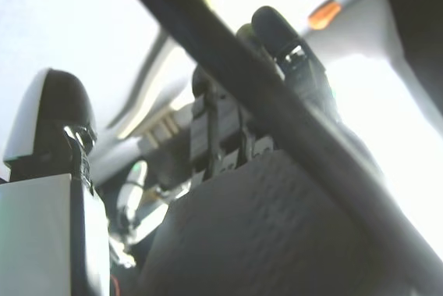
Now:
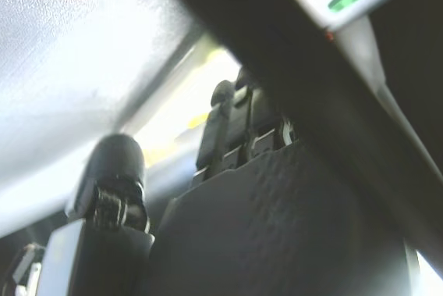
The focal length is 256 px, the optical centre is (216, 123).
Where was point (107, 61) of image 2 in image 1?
[114, 5]
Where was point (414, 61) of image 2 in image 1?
[433, 30]
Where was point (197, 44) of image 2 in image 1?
out of view
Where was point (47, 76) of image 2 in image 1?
[67, 15]
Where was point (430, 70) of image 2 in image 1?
out of view
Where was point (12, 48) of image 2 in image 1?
out of view
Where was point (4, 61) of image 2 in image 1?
out of view
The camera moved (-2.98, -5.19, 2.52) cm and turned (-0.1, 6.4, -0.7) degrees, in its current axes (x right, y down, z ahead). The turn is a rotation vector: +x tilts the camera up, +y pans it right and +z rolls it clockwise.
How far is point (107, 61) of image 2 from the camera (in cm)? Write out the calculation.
In image 1: (114, 5)
Lens distortion: small
Corrected for the turn = (114, 5) rotated by (0.1, -6.4, 0.7) degrees = (81, -3)
Shift in y = -3 - 61 = -64 px
Pixels from centre = -3 - 123 = -126 px
Depth = (focal length × move down - pixels from centre × move ahead) / shift = (256 × (-5.19) - (-126) × 2.52) / (-64) = (-1328.64 - (-317.52)) / (-64) = -1011.12 / (-64) = 15.8 cm
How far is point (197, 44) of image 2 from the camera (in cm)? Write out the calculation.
In image 1: out of view, so can't triangulate
Depth ≈ 19.5 cm
